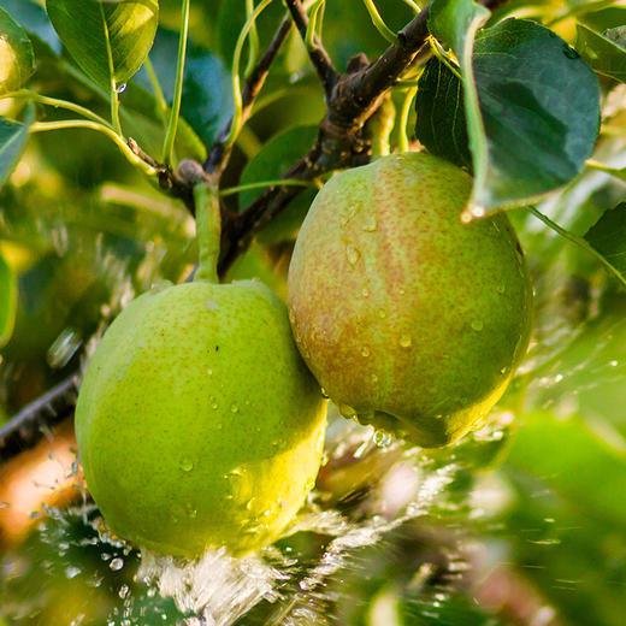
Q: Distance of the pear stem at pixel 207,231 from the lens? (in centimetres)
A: 30.0 cm
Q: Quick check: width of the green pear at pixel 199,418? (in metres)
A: 0.060 m
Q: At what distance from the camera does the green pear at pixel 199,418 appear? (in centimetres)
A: 24.7 cm
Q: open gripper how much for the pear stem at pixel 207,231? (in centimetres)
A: 0.7 cm
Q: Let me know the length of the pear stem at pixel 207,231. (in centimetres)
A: 2.8 cm
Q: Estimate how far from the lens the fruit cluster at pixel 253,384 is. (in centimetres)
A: 25.3 cm
